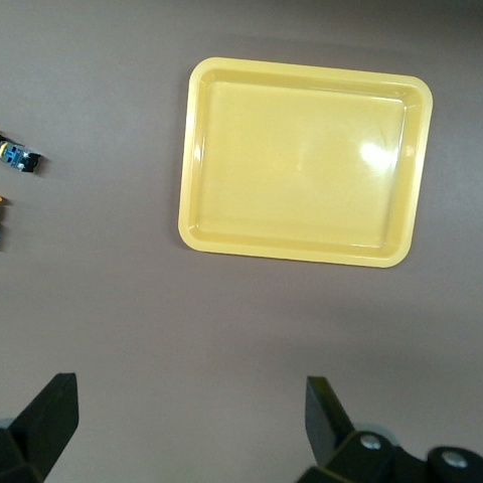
The breadth of the yellow tray @ 304,160 is about 13 inches.
The yellow tray @ 304,160 is at a depth of 22 inches.
